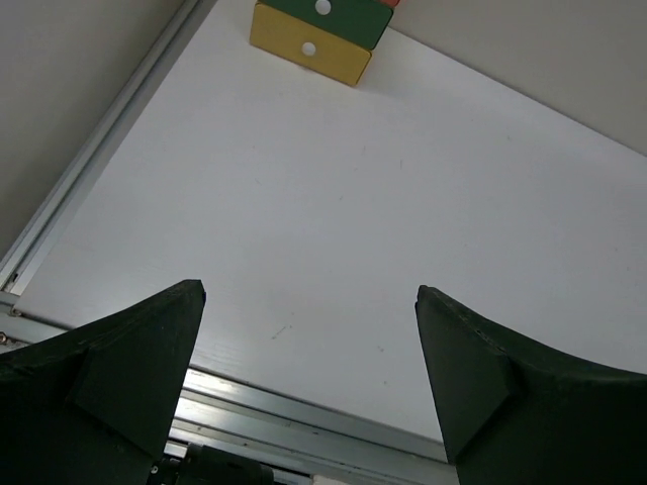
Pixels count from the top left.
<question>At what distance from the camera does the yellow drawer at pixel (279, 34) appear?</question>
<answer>Around 59.7 centimeters</answer>
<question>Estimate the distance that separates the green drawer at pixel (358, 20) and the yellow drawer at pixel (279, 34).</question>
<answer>Around 12.5 centimeters</answer>
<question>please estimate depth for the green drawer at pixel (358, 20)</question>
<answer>Around 54.7 centimeters</answer>
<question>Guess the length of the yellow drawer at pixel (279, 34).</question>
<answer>Around 18.2 centimeters</answer>
